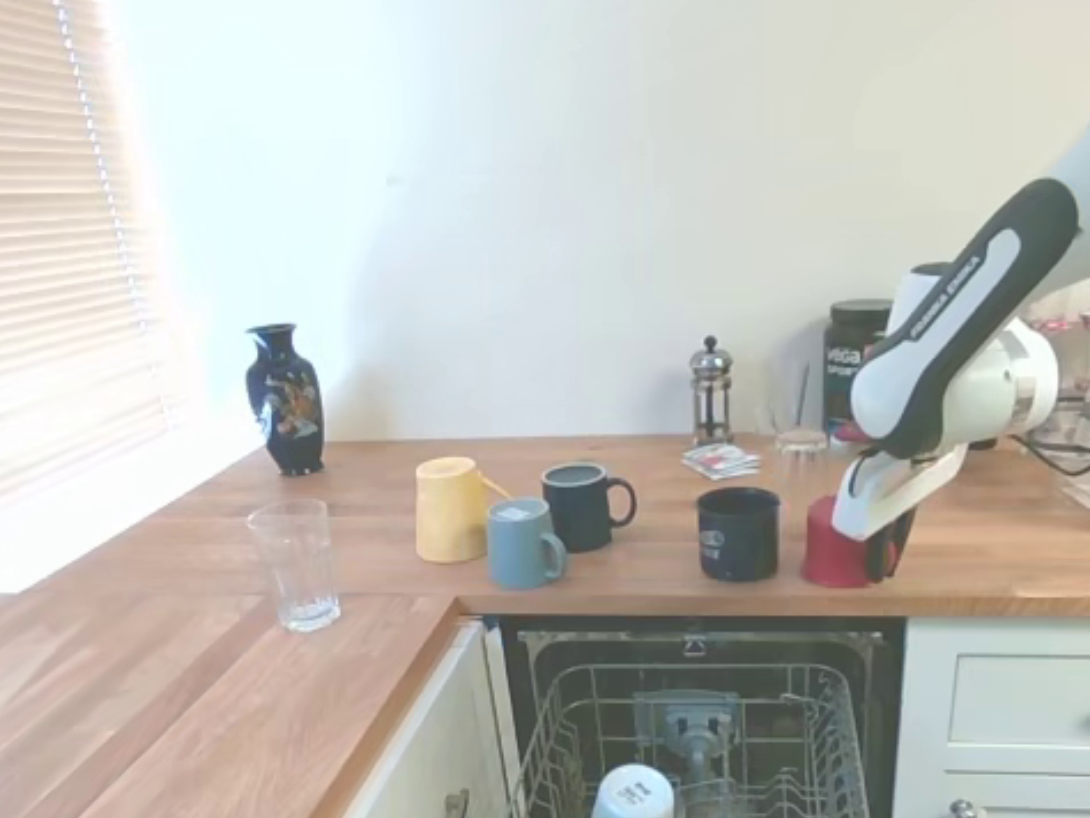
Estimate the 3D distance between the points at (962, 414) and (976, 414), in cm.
1.4
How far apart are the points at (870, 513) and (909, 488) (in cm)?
7.2
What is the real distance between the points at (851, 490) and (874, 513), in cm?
4.0
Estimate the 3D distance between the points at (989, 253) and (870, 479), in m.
0.272
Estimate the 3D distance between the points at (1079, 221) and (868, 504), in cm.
33.7
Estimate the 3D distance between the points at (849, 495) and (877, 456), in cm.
4.6
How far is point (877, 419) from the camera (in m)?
0.761
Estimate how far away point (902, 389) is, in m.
0.736
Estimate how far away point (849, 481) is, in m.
0.892
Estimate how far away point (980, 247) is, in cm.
65.4
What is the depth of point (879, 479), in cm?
87.8
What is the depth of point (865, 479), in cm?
88.0
